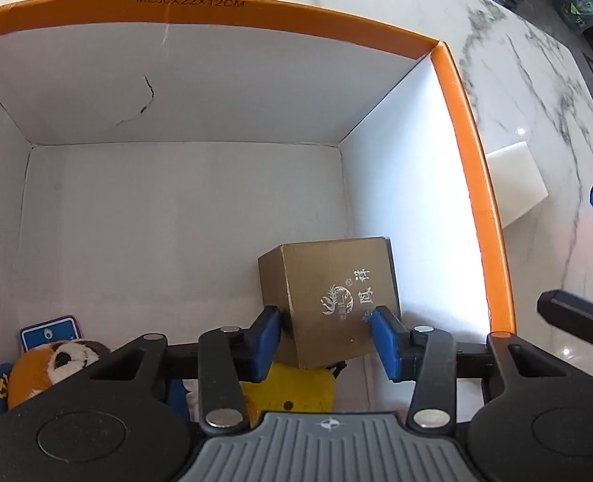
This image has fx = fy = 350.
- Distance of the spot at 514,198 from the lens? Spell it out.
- twenty-six centimetres
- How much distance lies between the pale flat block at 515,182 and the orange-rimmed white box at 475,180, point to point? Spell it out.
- nineteen centimetres
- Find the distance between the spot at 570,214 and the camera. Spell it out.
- thirty-four centimetres
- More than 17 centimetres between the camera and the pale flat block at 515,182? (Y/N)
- Y
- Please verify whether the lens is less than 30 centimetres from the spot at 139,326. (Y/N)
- Y
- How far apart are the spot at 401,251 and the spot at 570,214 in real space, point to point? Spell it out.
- thirty-three centimetres
